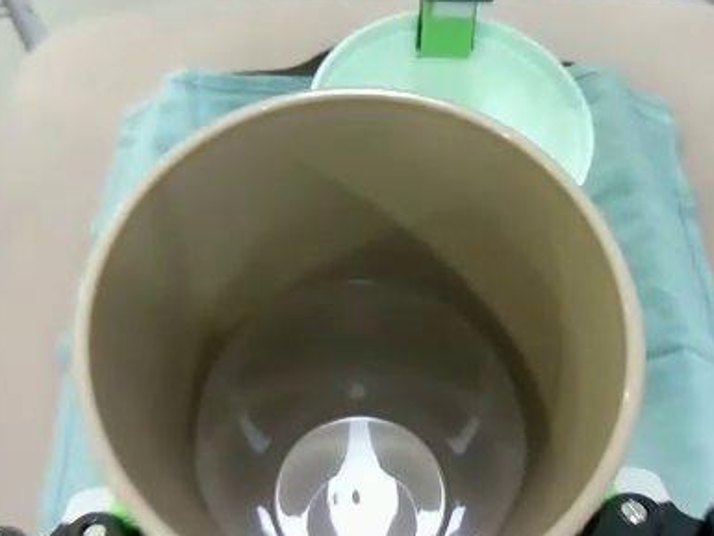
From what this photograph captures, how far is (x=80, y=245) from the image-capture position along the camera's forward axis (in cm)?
39.2

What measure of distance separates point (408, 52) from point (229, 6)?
27.3 centimetres

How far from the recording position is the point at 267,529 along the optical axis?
0.501ft

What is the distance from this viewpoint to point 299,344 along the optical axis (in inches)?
6.43

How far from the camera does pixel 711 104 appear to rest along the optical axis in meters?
0.425

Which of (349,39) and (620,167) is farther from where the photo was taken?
(620,167)

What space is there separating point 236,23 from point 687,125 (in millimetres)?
341

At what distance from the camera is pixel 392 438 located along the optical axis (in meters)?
0.162

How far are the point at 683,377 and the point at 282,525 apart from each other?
0.747ft

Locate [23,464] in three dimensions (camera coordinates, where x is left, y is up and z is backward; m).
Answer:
(0.180, -0.107, -0.323)

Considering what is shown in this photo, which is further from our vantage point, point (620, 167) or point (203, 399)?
point (620, 167)

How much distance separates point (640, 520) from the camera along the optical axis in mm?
93

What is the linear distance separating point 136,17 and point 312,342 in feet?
1.438

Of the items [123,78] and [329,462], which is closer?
[329,462]

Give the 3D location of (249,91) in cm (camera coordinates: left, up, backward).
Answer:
(7.1, 11.3, -42.3)

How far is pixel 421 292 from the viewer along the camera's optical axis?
161 mm

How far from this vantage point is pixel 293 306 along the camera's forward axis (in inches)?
6.37

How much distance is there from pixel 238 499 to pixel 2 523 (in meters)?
0.239

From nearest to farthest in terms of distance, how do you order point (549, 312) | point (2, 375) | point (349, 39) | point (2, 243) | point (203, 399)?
point (549, 312), point (203, 399), point (349, 39), point (2, 375), point (2, 243)

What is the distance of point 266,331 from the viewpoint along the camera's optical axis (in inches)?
6.32

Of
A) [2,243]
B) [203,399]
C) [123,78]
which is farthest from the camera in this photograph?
[123,78]

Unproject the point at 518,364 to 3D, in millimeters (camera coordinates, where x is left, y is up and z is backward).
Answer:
(-36, -22, -149)

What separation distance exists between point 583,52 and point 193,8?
0.306 meters
